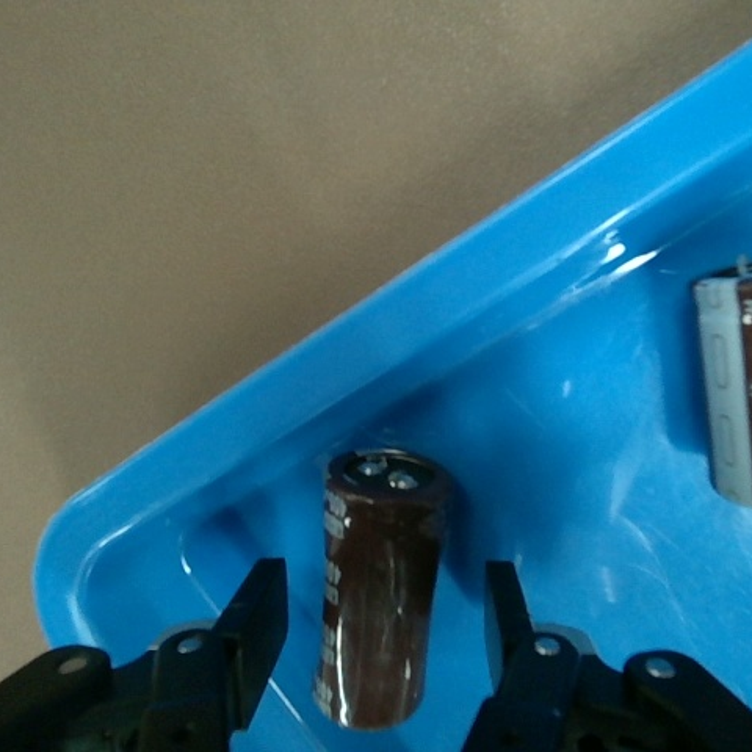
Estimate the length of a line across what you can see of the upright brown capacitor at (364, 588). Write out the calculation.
Physical span ≈ 2.4 cm
Edges: (326, 585), (432, 594)
Span in pixels = √((432 − 326)² + (594 − 585)²) = 106 px
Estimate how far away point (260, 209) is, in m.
0.148
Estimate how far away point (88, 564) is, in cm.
14.1
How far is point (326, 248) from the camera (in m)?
0.148
